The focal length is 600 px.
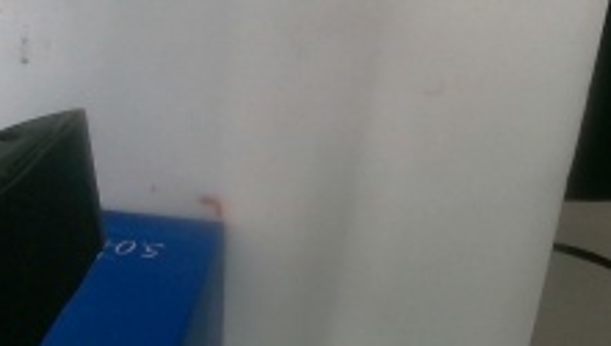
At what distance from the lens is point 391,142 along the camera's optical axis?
24.1 centimetres

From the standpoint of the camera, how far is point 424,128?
238mm

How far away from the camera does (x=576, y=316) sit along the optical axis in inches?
41.86

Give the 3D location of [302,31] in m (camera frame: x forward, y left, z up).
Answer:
(0.225, 0.001, 0.054)

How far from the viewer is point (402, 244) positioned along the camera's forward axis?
0.26 metres

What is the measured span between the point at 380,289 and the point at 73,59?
0.16m

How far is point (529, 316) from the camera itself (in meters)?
0.27

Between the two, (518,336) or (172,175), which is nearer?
(172,175)

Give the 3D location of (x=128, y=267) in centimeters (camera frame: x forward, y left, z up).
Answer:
(22.1, 6.3, -3.3)

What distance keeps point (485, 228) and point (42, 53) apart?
0.19 metres

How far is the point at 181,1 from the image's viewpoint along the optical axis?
22.2 centimetres

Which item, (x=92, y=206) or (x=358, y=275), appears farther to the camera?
(x=358, y=275)

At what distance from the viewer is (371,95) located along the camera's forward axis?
0.23 meters

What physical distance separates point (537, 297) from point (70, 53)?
0.22 metres

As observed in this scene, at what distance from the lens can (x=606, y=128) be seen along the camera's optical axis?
355 mm

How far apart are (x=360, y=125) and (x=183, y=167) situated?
0.07 m

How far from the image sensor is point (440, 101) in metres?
0.23

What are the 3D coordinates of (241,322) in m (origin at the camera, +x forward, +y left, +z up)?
(0.278, 0.028, -0.066)

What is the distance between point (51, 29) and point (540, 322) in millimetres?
1032

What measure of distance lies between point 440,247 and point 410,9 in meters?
0.10

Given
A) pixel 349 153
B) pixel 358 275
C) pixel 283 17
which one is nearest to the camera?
pixel 283 17

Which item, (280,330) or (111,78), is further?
(280,330)

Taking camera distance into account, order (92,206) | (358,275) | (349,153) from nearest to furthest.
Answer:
(92,206)
(349,153)
(358,275)
